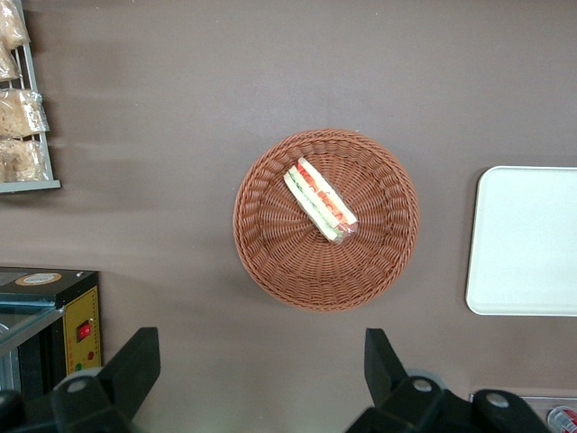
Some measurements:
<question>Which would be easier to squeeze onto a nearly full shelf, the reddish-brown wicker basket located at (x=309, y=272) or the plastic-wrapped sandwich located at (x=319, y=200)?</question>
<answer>the plastic-wrapped sandwich</answer>
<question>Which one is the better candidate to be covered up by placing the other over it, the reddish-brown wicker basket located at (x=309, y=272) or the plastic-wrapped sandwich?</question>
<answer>the plastic-wrapped sandwich</answer>
